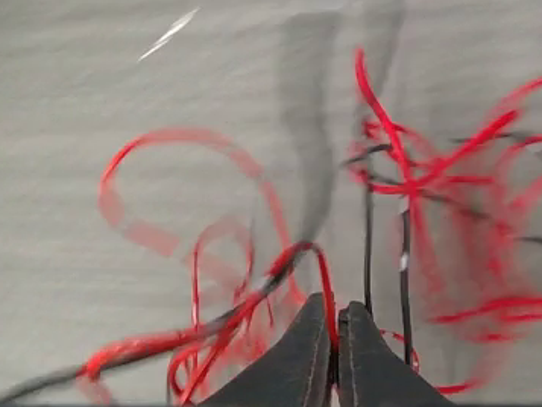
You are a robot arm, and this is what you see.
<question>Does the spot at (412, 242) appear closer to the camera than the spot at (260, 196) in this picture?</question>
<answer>Yep</answer>
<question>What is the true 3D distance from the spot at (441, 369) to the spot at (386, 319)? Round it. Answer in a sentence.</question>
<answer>From the spot at (441, 369) to the spot at (386, 319) it is 0.02 metres.</answer>
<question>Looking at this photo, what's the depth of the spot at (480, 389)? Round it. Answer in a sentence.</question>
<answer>From the lens, the spot at (480, 389) is about 0.17 metres away.</answer>
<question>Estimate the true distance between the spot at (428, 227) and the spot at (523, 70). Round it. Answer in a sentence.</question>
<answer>A straight line from the spot at (428, 227) to the spot at (523, 70) would be 0.06 metres long.</answer>
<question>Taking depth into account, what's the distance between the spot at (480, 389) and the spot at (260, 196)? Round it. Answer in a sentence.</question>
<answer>The distance from the spot at (480, 389) to the spot at (260, 196) is 0.10 metres.</answer>
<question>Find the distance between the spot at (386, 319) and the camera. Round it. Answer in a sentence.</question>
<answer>The distance from the camera to the spot at (386, 319) comes out to 0.19 metres.</answer>
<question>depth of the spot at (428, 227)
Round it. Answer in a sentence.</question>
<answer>The distance from the camera to the spot at (428, 227) is 0.18 metres.</answer>
